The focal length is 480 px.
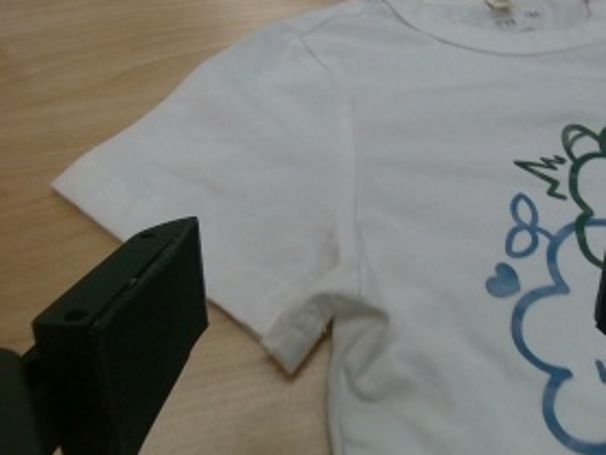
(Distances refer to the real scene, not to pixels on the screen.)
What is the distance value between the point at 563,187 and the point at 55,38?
0.259 m

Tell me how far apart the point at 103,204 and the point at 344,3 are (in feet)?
0.580

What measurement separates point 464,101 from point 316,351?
143 mm

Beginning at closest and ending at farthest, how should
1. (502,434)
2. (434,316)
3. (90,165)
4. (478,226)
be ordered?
(502,434) → (434,316) → (478,226) → (90,165)

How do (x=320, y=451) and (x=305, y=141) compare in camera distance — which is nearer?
(x=320, y=451)

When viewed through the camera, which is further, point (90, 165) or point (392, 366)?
point (90, 165)

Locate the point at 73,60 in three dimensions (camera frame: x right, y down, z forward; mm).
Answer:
(-112, -83, 246)

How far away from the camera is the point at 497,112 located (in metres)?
0.220

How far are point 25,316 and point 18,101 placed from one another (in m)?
0.111

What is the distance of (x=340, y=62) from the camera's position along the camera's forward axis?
0.795 ft

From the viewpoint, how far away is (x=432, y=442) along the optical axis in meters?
0.140

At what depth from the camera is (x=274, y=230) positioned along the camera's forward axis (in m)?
0.185

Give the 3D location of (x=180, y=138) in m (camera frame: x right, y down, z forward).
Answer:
(-0.053, -0.039, 0.214)

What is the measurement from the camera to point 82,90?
23.3 cm

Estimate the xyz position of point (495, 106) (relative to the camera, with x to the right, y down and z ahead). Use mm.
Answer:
(95, -60, 222)

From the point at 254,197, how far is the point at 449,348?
94 millimetres

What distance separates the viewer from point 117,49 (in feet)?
0.823

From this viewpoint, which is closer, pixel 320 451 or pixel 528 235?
pixel 320 451

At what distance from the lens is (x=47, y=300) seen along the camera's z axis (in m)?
0.172

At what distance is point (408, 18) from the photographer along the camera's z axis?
0.264 m

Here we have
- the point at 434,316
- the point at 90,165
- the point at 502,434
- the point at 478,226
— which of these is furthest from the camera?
the point at 90,165

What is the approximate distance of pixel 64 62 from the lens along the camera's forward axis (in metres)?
0.245

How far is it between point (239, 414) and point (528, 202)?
13.7 cm
